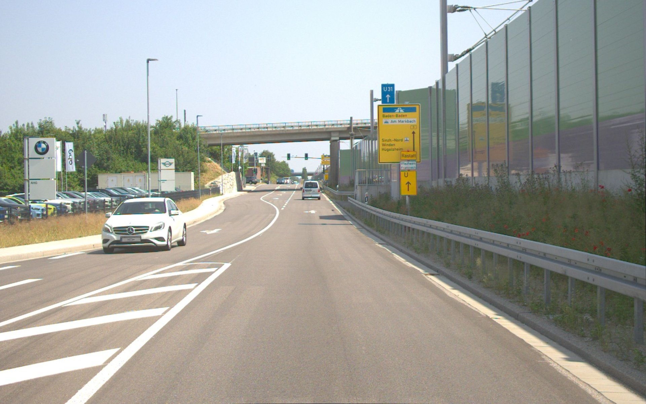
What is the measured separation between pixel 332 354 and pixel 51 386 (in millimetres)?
2788

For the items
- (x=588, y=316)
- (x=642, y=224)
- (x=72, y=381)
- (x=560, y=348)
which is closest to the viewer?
(x=72, y=381)

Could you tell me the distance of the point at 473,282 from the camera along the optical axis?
60.7 ft

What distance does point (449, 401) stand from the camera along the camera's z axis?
814 cm

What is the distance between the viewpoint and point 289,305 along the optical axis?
1492 cm

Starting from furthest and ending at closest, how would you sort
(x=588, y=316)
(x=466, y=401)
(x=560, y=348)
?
(x=588, y=316) → (x=560, y=348) → (x=466, y=401)

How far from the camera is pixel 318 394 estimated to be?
8371 millimetres

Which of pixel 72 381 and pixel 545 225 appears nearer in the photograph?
pixel 72 381

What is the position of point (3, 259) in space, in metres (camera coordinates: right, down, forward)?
(-7.82, 1.49, 28.40)

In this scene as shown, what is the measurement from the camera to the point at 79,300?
642 inches

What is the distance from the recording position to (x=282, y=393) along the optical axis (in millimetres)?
8420

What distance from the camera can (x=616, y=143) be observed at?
77.9ft

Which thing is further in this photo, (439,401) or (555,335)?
(555,335)

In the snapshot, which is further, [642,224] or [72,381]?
[642,224]

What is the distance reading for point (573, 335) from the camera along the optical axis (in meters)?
11.6

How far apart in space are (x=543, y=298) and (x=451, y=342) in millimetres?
4803

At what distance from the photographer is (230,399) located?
8182 mm

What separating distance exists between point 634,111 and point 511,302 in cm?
859

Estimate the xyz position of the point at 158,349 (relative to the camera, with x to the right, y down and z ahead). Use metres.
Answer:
(-1.51, 1.40, 10.72)

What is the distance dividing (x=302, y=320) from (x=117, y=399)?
5.11 m

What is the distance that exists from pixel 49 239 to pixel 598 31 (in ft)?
58.4

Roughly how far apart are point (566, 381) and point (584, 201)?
13427mm

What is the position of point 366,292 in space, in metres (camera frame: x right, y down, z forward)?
(0.68, 1.39, 17.10)
